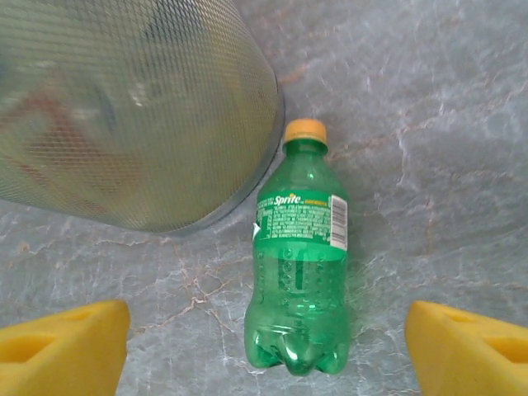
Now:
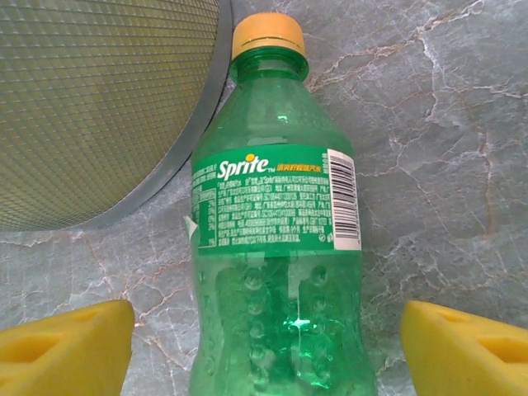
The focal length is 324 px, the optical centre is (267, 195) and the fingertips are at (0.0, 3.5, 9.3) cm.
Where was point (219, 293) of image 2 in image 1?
[269, 263]
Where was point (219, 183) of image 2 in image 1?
[274, 207]
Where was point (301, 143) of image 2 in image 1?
[318, 190]
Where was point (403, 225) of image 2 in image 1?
[378, 246]
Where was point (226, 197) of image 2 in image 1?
[277, 214]
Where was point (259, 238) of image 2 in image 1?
[292, 235]
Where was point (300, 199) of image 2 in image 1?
[315, 218]
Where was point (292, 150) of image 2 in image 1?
[313, 193]
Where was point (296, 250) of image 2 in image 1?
[310, 243]
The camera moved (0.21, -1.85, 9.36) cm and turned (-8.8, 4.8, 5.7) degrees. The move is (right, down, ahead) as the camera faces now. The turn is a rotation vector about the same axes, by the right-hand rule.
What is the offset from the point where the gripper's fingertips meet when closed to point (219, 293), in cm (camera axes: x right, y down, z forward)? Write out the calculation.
Same point in image 1: (269, 263)
Lens distortion: small
Without the rotation = (269, 263) rotated by (8.8, -4.8, -5.7) degrees = (246, 213)
Parallax in y = 213 - 293 = -80 px
Pixels from centre = 213 - 195 = 18 px
Depth = (focal length * move down - pixels from centre * move ahead) / parallax = (324 * (-1.85) - 18 * 9.36) / (-80) = (-599.4 - 168.48) / (-80) = -767.88 / (-80) = 9.6 cm
Right of the camera = (x - centre x) * depth / focal length = (219 - 267) * 9.6 / 324 = -1.4 cm
Down from the camera = (y - centre y) * depth / focal length = (293 - 195) * 9.6 / 324 = 2.9 cm
Offset = (right, down, depth) - fingertips = (-1.4, 2.9, 9.6) - (0.0, 3.5, 9.3) = (-1.4, -0.6, 0.3) cm
Would the fingertips close on that exact spot? yes
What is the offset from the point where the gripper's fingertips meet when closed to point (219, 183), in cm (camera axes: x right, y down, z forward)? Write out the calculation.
Same point in image 1: (274, 207)
Lens distortion: small
Without the rotation = (274, 207) rotated by (8.8, -4.8, -5.7) degrees = (245, 158)
Parallax in x = 245 - 219 = 26 px
Pixels from centre = 245 - 267 = -22 px
Depth = (focal length * move right - pixels from centre * move ahead) / parallax = (324 * 0.21 - (-22) * 9.36) / 26 = (68.04 - (-205.92)) / 26 = 273.96 / 26 = 10.5 cm
Right of the camera = (x - centre x) * depth / focal length = (219 - 267) * 10.5 / 324 = -1.6 cm
Down from the camera = (y - centre y) * depth / focal length = (183 - 195) * 10.5 / 324 = -0.4 cm
Offset = (right, down, depth) - fingertips = (-1.6, -0.4, 10.5) - (0.0, 3.5, 9.3) = (-1.6, -3.9, 1.2) cm
Would the fingertips close on that exact spot? no
